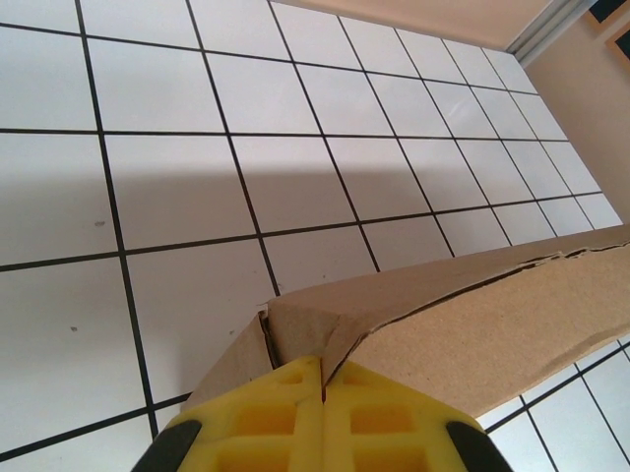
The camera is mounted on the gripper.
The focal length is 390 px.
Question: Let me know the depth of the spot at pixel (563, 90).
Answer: ~0.710 meters

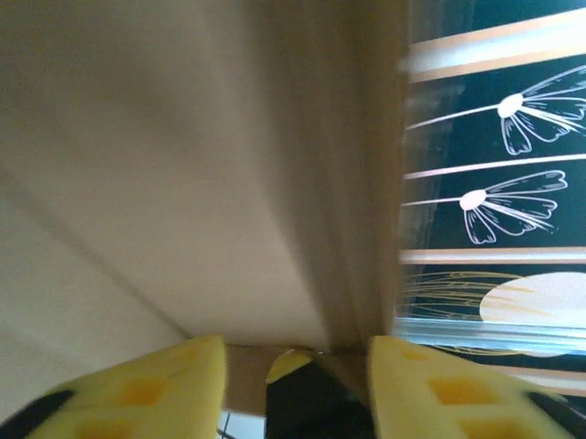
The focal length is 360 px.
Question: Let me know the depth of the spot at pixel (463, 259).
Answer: ~0.607 meters

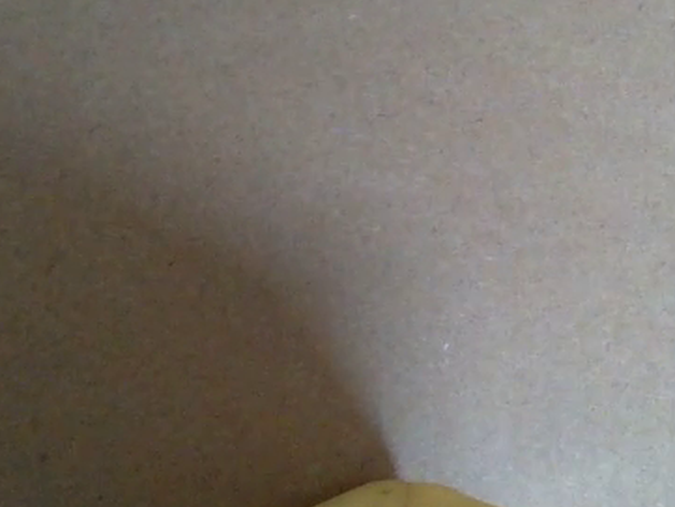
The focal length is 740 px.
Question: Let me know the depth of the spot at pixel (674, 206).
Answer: ~0.114 meters

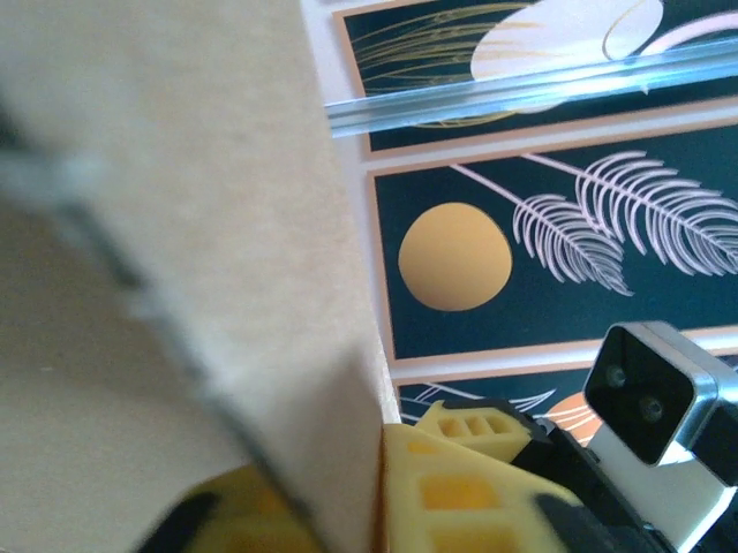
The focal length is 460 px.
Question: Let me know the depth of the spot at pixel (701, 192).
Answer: ~0.693 meters

